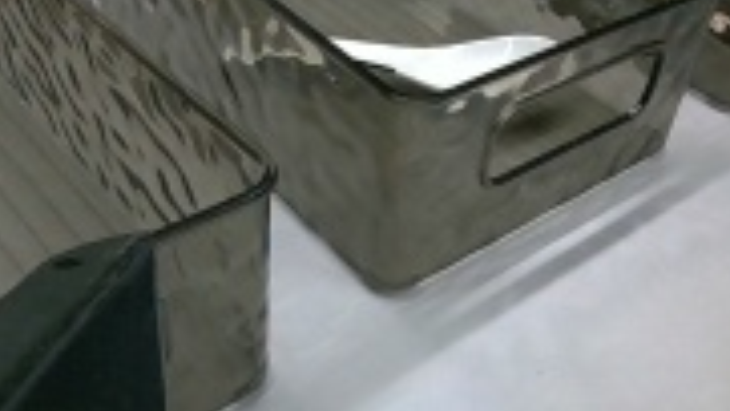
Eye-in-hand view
Estimate the camera's range to the point at (675, 344). I need it in centimeters. A rough figure will do.
approximately 27 cm
Camera-to-point at (102, 90) range, in centimeters? A rough figure will do.
approximately 27 cm
Now find how far the point at (683, 175) is from the point at (179, 102). I need it in centimeters. A rough figure will do.
approximately 21 cm
How far does the camera sit from the point at (683, 175), in centimeters? A rough figure will do.
approximately 34 cm
Say the depth of the point at (26, 74). I need it in centimeters. A rough figure will do.
approximately 32 cm
